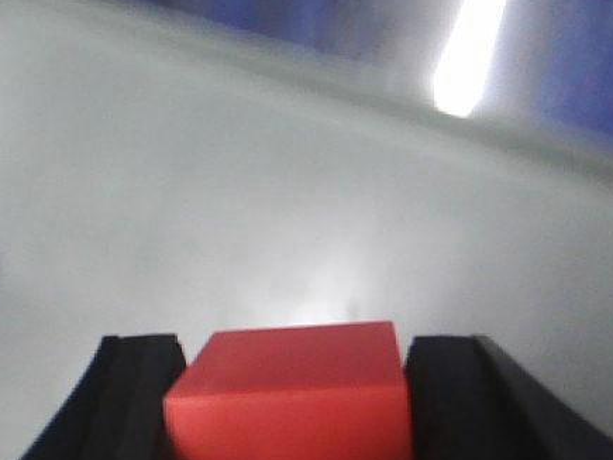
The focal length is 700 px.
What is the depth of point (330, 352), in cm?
11.4
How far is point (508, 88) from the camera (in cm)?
26.1
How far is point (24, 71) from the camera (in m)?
0.304
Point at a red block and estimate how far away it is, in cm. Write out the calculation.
Location: (288, 418)
Edges: (176, 453), (408, 439)
Size in the image = sqrt((408 - 176)^2 + (453 - 439)^2) = 232 px
Actual size: about 3.2 cm
Distance = focal length * actual size / size in the image = 700 * 3.2 / 232 = 9.7 cm
